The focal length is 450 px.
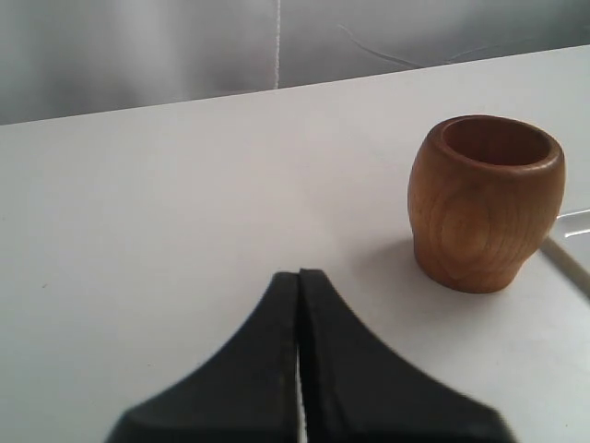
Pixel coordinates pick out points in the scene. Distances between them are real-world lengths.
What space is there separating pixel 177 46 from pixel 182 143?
0.572ft

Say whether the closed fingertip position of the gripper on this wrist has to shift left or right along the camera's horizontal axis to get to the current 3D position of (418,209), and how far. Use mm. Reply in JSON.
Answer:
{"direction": "right", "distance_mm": 86}

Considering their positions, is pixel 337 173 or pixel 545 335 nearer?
pixel 545 335

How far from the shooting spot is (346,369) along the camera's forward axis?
0.070 metres

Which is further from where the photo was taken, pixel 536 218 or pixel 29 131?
pixel 29 131

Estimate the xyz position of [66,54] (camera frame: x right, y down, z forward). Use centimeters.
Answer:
(-30.1, -19.4, 61.0)

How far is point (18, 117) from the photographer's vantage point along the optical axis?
66.5 cm

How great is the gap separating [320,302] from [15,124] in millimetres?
640

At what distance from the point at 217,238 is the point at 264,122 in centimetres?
20.5

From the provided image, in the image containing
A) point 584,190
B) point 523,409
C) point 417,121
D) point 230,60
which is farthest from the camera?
point 230,60

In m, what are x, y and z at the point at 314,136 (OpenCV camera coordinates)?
(0.025, -0.076, 0.529)

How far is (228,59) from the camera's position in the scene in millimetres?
662

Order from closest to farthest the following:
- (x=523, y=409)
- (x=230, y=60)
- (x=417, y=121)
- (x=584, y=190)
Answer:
(x=523, y=409), (x=584, y=190), (x=417, y=121), (x=230, y=60)

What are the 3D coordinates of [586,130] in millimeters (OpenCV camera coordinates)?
(316, -76, 494)

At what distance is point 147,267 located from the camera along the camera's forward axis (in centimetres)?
39.6

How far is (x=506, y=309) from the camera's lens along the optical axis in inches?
12.53

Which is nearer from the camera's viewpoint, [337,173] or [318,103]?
[337,173]

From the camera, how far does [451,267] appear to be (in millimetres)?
320

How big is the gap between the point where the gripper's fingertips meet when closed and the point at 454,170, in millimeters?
192

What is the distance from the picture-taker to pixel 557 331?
0.303 meters

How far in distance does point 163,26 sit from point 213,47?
0.234ft

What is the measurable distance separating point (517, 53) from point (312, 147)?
1.683ft

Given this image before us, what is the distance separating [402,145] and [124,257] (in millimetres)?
306

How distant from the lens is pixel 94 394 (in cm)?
32.6

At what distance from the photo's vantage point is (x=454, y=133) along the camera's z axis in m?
0.318

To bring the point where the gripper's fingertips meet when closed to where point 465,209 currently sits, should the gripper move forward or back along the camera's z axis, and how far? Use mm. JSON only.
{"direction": "forward", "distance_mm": 164}

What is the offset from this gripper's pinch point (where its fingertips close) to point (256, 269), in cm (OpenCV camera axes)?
(-3.2, 2.5, 25.7)
